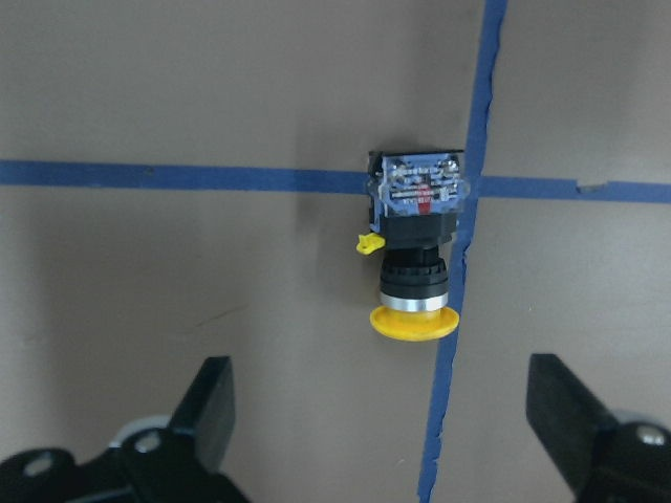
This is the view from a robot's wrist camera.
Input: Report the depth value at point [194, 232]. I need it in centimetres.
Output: about 21 centimetres
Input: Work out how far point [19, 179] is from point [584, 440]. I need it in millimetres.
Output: about 211 millimetres
